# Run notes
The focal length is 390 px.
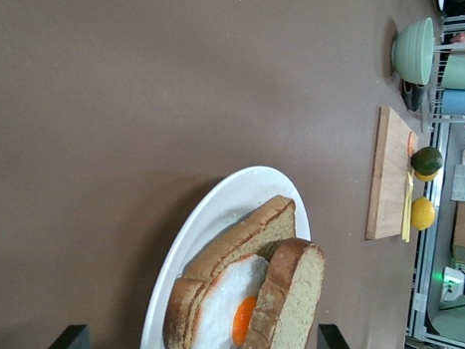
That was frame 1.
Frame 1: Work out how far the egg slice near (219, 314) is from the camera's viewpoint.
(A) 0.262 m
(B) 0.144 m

A

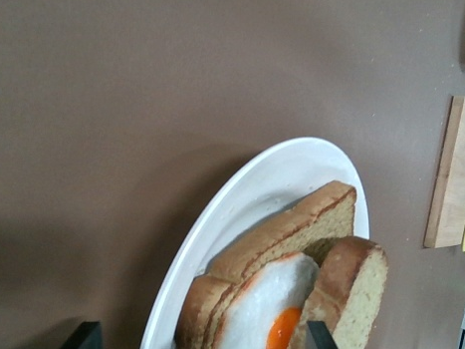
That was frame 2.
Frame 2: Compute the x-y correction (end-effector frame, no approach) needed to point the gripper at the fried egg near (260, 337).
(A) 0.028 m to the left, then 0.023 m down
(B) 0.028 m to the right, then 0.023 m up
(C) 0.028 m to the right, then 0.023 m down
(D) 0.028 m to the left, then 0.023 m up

C

